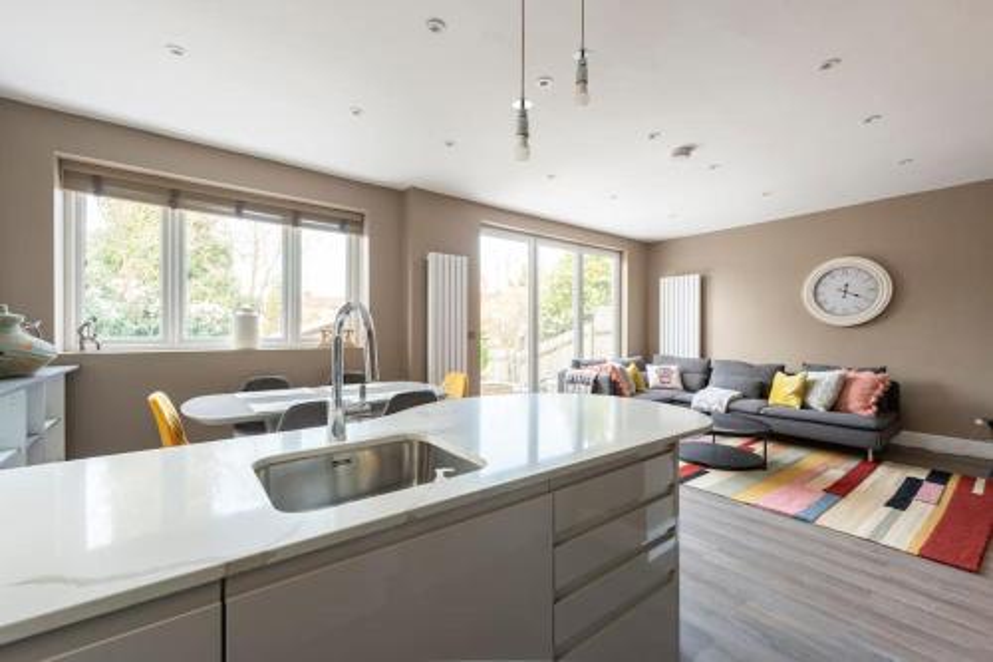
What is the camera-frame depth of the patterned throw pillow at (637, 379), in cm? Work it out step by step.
Edges: (631, 362), (642, 392)
Real size parallel to the image plane ≈ 41.1 cm
Size in pixels = √((642 − 631)² + (392 − 362)²) = 32 px
Focal length ≈ 430 px
Distance from the camera = focal length × real size / size in pixels = 430 × 41.1 / 32 = 552.3 cm
